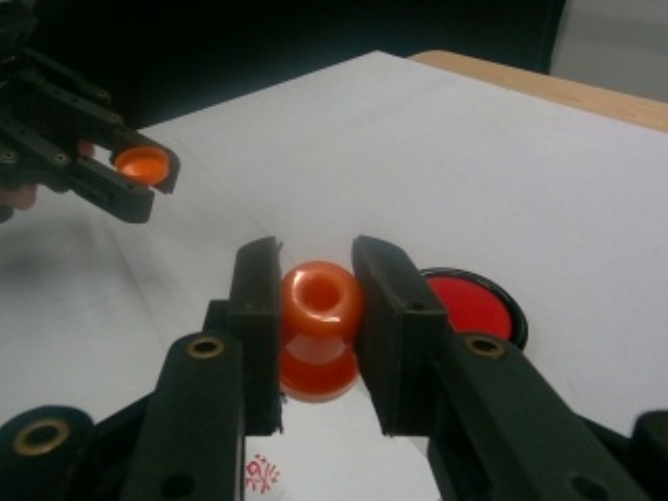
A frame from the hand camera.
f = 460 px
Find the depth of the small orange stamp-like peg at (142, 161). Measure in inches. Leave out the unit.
9.3
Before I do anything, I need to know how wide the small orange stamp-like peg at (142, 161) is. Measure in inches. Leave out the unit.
1.0
